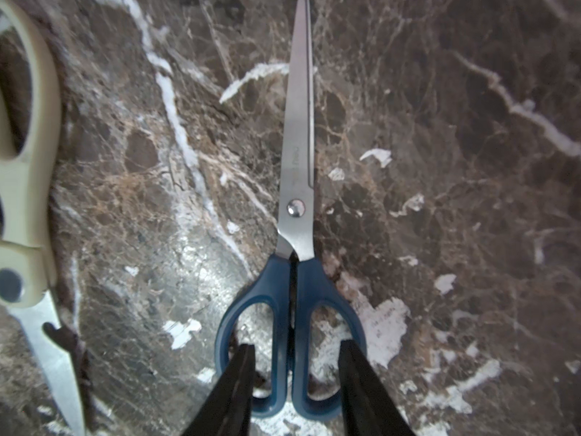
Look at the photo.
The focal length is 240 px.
I want to know how far pixel [4, 299] is from the camera.
4.3 inches
If I'm looking through this camera, how far away is the navy scissors at pixel [296, 211]?
4.2 inches
camera to pixel [293, 194] distance pls
4.3 inches
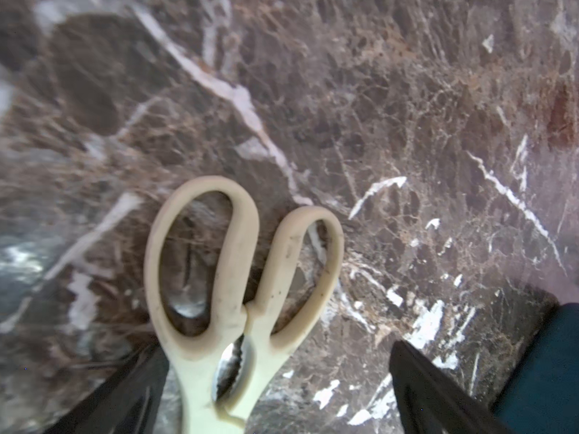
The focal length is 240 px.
I want to know how far the cream scissors at pixel [234, 311] is from the camera.
3.8 inches
If I'm looking through this camera, how far away is pixel [26, 310]?
2.8 inches
camera to pixel [389, 147] distance pls
5.0 inches
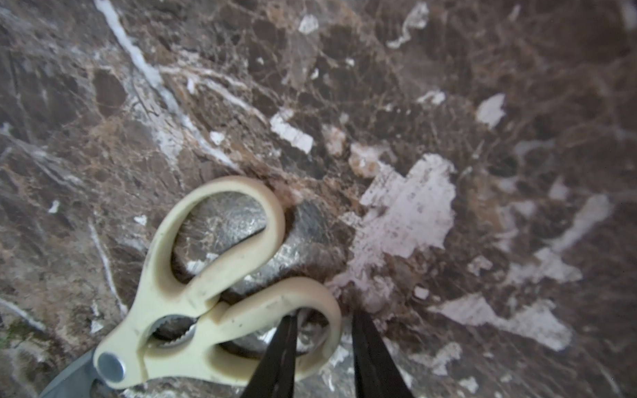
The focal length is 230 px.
I want to know how far the shears at pixel [206, 304] is from the camera.
4.0 inches
If I'm looking through this camera, how far away is pixel [469, 217]?
3.3 inches
camera to pixel [325, 104] distance pls
3.3 inches
